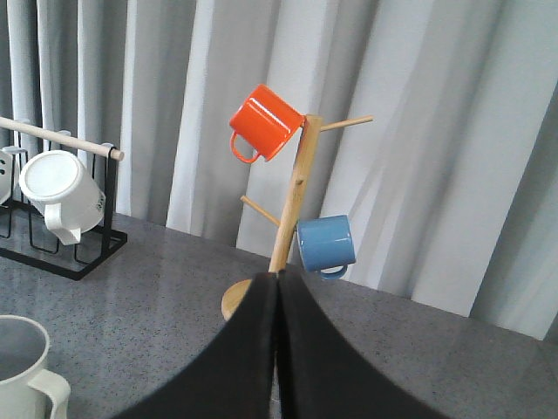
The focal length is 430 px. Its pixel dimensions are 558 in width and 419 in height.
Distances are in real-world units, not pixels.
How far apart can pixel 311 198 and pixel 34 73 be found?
20.64 inches

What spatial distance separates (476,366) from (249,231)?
1.337 ft

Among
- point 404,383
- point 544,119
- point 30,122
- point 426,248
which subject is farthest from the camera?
point 30,122

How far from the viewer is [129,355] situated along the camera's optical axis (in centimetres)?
50.0

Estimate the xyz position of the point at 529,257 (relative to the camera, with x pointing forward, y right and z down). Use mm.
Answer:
(665, 389, 90)

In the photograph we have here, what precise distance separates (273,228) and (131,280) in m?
0.25

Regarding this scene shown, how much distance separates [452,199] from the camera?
2.163 feet

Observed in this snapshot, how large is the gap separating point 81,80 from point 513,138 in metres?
0.67

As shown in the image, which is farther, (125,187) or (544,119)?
(125,187)

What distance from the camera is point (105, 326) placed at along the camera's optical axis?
0.53 meters

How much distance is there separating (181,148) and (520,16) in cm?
52.7

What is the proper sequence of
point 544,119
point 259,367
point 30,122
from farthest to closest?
point 30,122
point 544,119
point 259,367

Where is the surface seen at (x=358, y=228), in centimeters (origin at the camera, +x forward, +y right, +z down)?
(70.6, 13.6, 4.8)

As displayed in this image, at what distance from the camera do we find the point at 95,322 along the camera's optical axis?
536mm

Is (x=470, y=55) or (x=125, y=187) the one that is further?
(x=125, y=187)

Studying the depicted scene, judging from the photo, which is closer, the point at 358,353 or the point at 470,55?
the point at 358,353

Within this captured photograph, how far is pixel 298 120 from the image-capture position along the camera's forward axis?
51.0cm

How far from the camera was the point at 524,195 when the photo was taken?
641 millimetres

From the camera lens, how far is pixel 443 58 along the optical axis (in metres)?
0.59

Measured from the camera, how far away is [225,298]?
0.62 m

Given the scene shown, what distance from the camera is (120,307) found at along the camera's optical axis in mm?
569

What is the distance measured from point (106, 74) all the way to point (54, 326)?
1.392 ft

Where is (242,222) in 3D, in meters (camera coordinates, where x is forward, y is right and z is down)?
(0.774, -0.060, 0.041)
